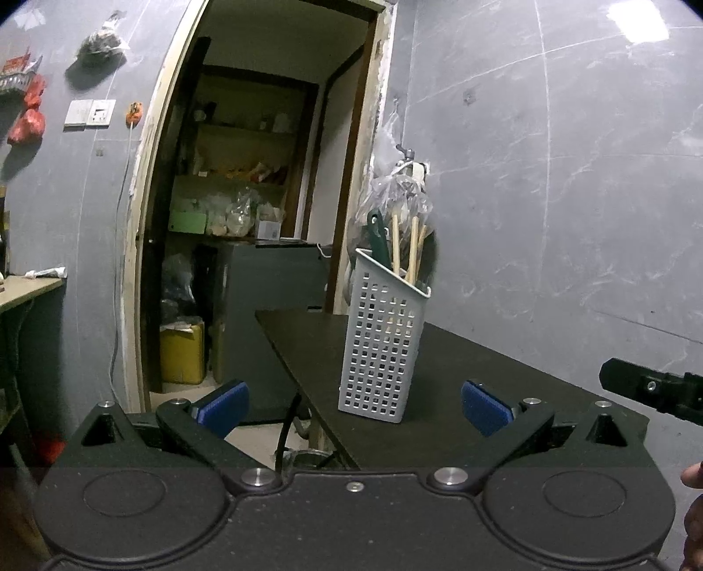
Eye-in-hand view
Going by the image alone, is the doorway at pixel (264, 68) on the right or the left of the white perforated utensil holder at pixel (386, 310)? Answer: left
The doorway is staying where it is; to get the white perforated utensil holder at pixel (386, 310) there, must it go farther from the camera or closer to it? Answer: farther
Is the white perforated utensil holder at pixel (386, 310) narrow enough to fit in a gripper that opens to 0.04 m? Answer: no
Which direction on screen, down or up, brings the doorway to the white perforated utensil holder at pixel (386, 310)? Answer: down
